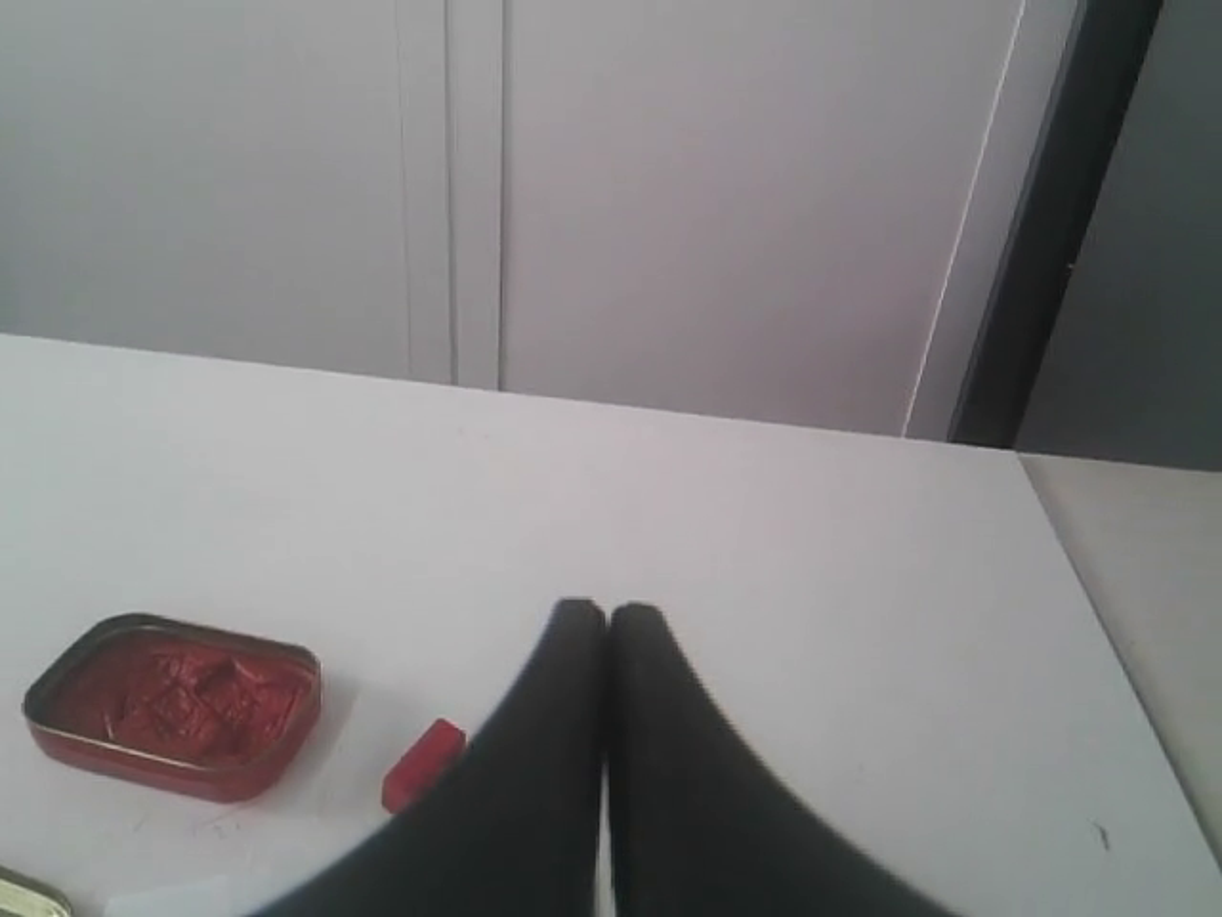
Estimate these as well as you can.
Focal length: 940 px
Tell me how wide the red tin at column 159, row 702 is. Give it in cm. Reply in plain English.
Side to side, the width of the red tin at column 159, row 702 is about 8.8 cm.

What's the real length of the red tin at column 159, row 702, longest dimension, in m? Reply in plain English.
The object referred to as the red tin at column 159, row 702 is roughly 0.140 m long.

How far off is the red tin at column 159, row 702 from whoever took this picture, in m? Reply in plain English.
Seen from the camera, the red tin at column 159, row 702 lies at a depth of 0.479 m.

